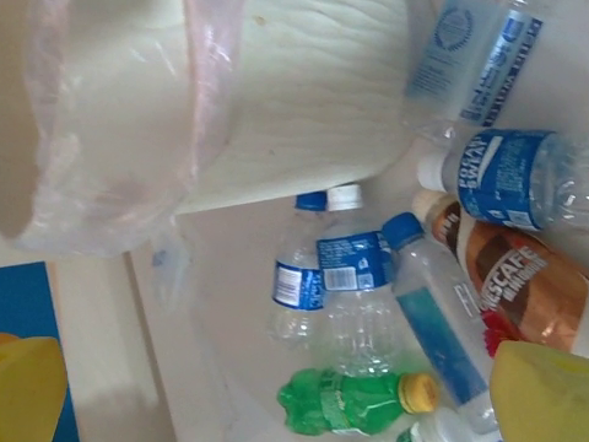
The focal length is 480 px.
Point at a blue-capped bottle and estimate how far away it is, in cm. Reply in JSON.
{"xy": [490, 19], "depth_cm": 29.9}
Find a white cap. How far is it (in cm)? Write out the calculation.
Position in the image: (345, 197)
Edge pixels: (328, 199), (361, 195)
Span in pixels = sqrt((361 - 328)**2 + (199 - 195)**2) = 33 px
True span ~ 2.9 cm
Distance = focal length * true span / span in pixels = 480 * 2.9 / 33 = 42.2 cm
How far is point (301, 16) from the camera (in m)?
0.27
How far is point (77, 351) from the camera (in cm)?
82.8
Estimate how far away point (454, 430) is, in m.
0.37
